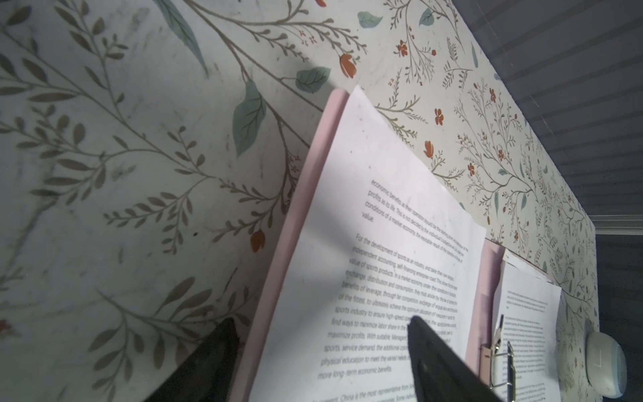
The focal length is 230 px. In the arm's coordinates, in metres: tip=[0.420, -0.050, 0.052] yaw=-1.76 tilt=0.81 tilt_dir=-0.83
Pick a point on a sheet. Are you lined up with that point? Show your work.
Sheet: at (382, 208)
Spot straight below the gripper: (284, 309)
Error right in the image ~ 0.057 m
Error up in the image ~ 0.054 m
Image right, in the arm's axes = (cos(yaw), sin(yaw)) = (cos(-1.76), sin(-1.76)) = (-0.188, -0.982)
Image up, in the arm's axes = (-sin(yaw), cos(yaw)) = (0.982, -0.188)
Move = error right * image right + error up * image up = 0.057 * (-0.188, -0.982) + 0.054 * (0.982, -0.188) = (0.042, -0.066) m
Goal = tip + move = (0.420, -0.050) + (0.042, -0.066) = (0.462, -0.116) m
Length of the move = sqrt(0.042**2 + (-0.066)**2) = 0.078 m
Lined up (within 0.02 m)? 0.078 >= 0.02, so no
